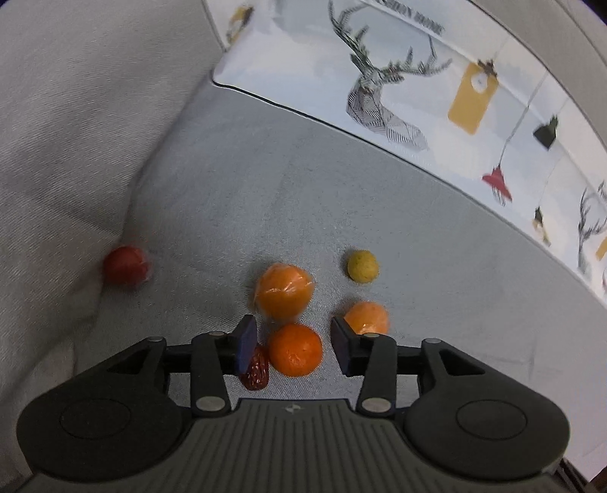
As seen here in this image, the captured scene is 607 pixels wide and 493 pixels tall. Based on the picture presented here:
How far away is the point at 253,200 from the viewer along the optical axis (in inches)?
9.47

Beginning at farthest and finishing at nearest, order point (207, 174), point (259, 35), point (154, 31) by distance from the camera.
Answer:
point (259, 35), point (207, 174), point (154, 31)

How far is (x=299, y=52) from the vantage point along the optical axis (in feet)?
1.066

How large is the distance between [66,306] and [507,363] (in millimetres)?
427

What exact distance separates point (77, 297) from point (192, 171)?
14.6 cm

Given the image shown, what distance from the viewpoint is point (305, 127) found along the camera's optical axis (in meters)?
0.292

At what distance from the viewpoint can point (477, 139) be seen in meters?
0.360

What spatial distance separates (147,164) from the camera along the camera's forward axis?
0.222 meters

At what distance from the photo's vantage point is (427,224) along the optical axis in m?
0.291

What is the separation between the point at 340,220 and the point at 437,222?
5.06 inches

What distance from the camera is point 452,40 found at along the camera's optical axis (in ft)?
0.907

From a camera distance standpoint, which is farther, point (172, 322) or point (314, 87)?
point (314, 87)

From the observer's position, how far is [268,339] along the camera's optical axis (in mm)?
200

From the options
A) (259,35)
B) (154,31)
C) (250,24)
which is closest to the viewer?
(154,31)

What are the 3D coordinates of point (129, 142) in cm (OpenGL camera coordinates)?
(-11.3, 7.5, -15.6)

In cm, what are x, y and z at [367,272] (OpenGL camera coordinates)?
(5.8, -1.6, -22.7)

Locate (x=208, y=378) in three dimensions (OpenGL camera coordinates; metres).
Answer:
(-0.025, -0.035, -0.070)

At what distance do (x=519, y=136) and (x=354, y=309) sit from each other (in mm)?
439

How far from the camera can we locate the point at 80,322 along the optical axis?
14.5 cm

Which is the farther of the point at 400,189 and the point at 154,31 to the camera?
the point at 400,189

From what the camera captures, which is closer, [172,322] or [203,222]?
[172,322]

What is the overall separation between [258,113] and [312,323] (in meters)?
0.223

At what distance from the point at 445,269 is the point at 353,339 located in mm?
217
